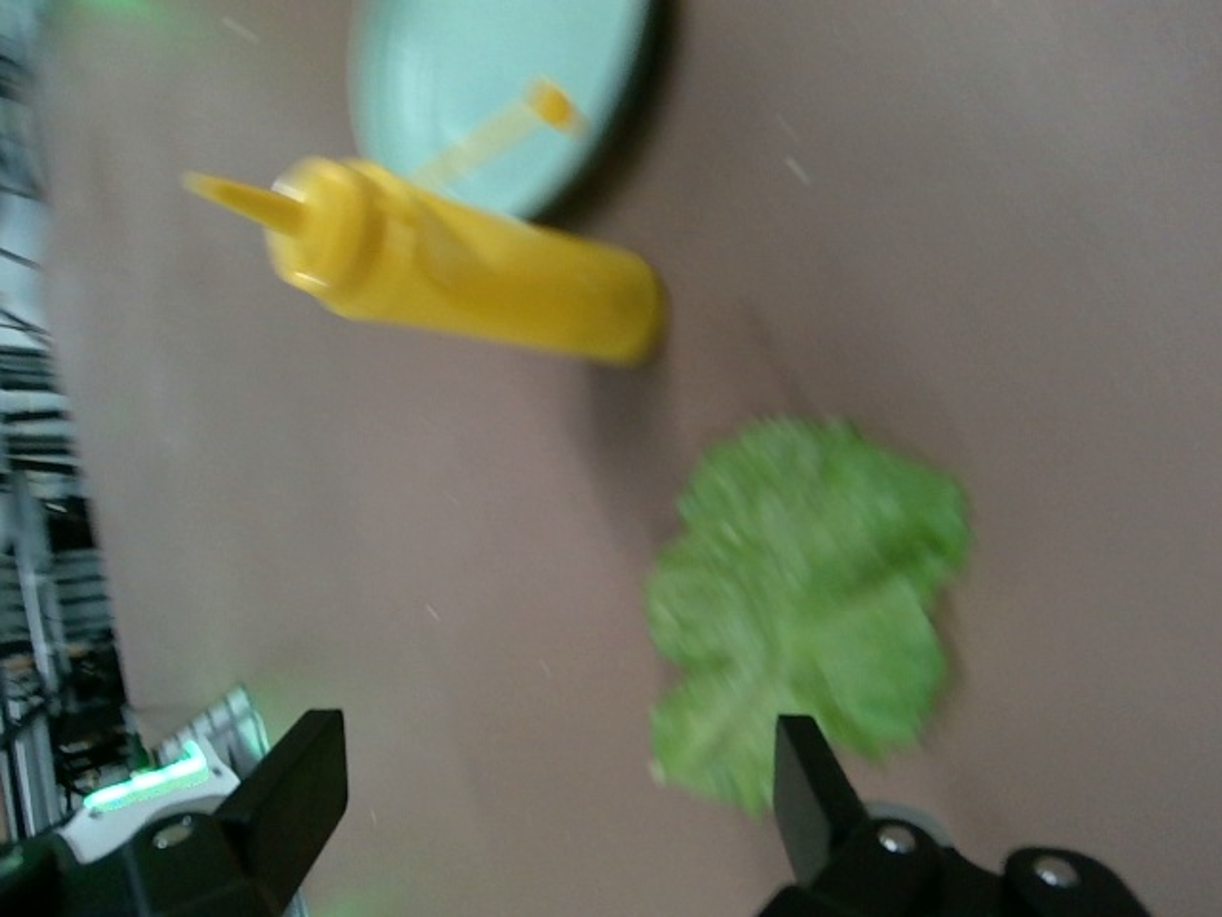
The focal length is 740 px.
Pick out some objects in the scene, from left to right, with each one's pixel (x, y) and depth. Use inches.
1. yellow squeeze bottle: [369, 243]; 8.1 in
2. light blue plate: [426, 73]; 15.8 in
3. green lettuce leaf: [808, 568]; 10.3 in

